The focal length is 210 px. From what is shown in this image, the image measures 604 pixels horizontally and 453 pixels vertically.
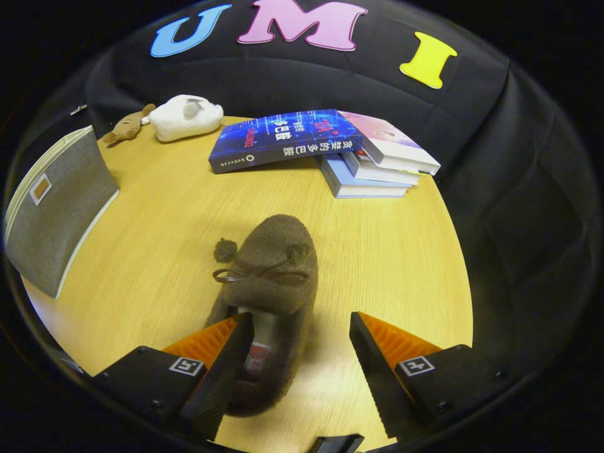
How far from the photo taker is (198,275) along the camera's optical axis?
220mm

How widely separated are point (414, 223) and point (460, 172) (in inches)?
22.37

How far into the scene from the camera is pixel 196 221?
27.3 cm

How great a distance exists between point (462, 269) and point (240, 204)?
1.301 feet

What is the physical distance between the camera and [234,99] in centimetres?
54.8

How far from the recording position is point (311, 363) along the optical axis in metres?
0.169

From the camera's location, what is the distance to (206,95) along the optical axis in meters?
0.529

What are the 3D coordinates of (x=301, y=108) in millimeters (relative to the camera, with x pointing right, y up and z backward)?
(-6, 440, -568)

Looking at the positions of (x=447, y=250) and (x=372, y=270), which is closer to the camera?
(x=372, y=270)

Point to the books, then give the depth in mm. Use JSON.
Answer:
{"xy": [326, 148], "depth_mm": 330}

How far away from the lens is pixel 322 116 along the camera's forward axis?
0.382 m

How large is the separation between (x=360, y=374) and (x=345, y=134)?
39.5cm

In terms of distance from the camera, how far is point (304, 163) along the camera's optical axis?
0.402m

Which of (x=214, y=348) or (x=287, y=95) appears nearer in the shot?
(x=214, y=348)

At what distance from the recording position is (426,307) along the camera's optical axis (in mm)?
224

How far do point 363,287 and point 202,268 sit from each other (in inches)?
7.95

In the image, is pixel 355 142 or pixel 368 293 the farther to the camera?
pixel 355 142

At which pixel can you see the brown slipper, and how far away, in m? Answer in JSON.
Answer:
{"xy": [270, 283], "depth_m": 0.157}

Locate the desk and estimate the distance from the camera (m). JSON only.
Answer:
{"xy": [163, 251], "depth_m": 0.232}

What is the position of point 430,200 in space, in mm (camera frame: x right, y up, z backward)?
(284, 70, -392)
